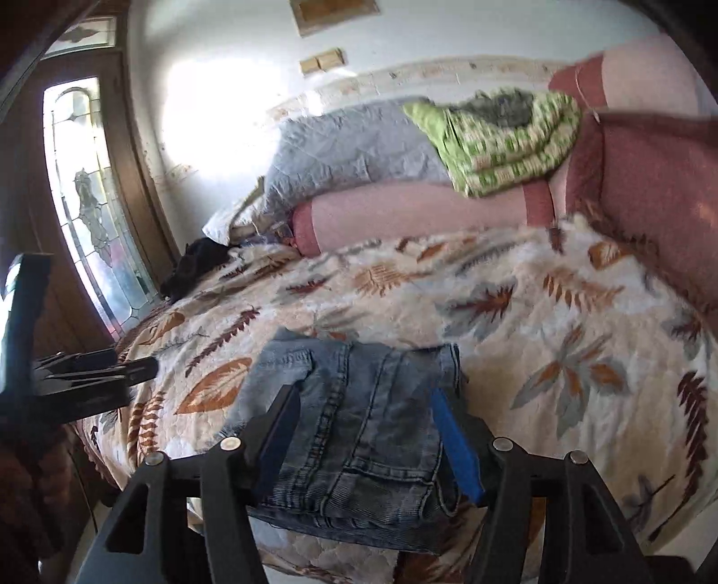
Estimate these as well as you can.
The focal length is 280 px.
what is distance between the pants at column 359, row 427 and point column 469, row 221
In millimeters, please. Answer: I'd say 650 millimeters.
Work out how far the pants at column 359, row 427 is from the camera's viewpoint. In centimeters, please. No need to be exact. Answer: Close to 22 centimeters.
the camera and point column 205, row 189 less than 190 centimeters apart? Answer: Yes.
